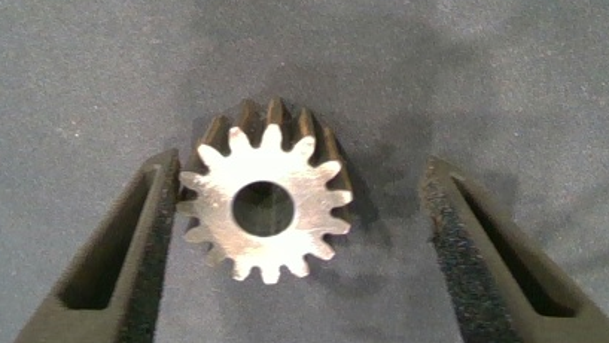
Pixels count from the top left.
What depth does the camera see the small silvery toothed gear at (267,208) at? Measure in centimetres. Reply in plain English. Roughly 12.3 cm.
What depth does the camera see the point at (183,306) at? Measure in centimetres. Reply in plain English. Roughly 15.4 cm.
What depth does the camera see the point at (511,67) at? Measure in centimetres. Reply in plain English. Roughly 12.9 cm.
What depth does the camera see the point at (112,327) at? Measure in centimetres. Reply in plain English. Roughly 7.0 cm.
